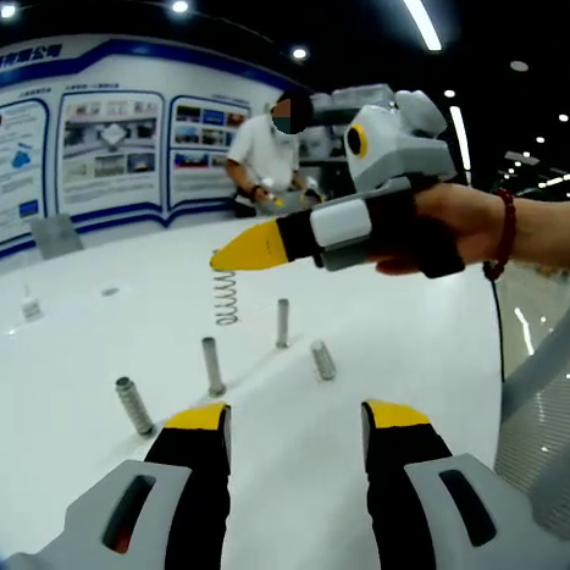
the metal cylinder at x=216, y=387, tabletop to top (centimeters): 5.7
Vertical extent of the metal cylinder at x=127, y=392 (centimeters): 5.8
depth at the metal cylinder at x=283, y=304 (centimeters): 27.5
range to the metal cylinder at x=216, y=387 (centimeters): 21.4
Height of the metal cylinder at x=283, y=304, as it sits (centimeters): 5.6
